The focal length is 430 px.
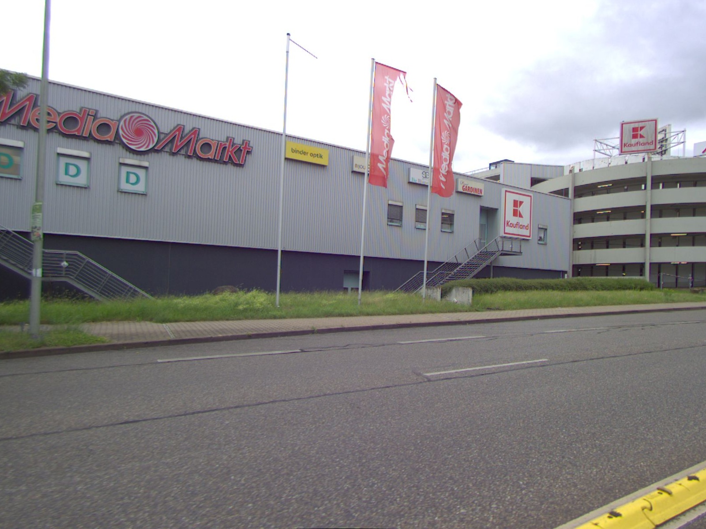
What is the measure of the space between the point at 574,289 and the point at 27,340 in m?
26.5

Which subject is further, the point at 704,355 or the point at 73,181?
the point at 73,181

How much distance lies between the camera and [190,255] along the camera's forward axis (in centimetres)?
2410

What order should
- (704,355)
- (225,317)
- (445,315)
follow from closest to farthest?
(704,355), (225,317), (445,315)

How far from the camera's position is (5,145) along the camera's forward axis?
19.6 m

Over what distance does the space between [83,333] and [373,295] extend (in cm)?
1155

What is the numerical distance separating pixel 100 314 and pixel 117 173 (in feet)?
38.1

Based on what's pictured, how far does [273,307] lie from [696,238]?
52.9 meters

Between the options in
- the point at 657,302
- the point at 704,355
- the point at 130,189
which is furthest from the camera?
the point at 657,302

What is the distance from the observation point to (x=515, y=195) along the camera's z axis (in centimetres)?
3897

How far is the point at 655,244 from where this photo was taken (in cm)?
4525

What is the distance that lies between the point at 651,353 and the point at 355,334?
645 cm

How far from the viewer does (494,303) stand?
69.4ft

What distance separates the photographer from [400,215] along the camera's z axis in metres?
32.1

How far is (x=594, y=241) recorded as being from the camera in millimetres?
52255

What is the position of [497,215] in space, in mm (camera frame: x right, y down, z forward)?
(12470, -4054, 37979)

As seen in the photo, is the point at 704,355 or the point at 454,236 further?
the point at 454,236

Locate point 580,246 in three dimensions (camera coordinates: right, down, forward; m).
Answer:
(27.81, -2.17, 53.72)

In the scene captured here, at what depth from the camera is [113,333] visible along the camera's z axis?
10.1m

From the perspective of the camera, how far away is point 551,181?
52.8 m

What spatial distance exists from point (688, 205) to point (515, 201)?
2444cm

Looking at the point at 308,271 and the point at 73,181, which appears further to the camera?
the point at 308,271

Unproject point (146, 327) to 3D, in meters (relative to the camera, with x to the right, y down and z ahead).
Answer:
(-5.42, 1.59, 11.31)
